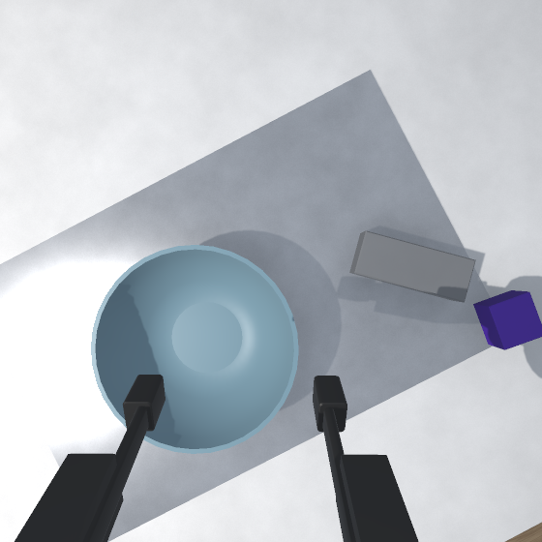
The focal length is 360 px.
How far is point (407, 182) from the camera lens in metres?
0.281

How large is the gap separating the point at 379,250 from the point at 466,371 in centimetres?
11.9

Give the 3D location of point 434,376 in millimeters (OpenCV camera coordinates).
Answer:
(126, 82, 281)

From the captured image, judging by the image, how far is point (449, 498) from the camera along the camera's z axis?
28.0 cm

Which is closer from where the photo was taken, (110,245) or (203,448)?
(203,448)

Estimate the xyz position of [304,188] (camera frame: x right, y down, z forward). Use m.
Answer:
(0.026, -0.064, 0.282)

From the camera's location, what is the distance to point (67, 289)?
28.6cm

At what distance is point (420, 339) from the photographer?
0.919 ft

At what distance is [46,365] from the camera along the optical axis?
0.286m

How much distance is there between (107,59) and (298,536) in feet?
1.318

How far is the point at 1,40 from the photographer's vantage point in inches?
11.35

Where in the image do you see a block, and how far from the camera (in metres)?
[412, 266], 0.261 metres

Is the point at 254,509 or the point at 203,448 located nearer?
the point at 203,448

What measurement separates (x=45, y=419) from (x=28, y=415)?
1.5cm

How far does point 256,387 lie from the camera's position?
26.3 cm

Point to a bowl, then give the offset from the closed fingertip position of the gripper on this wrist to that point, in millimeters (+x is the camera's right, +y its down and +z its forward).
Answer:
[197,346], offset (-43, 10, 131)

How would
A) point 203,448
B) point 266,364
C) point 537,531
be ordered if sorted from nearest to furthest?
point 203,448
point 266,364
point 537,531

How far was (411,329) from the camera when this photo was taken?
0.920 ft

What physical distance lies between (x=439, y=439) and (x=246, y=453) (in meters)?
0.150
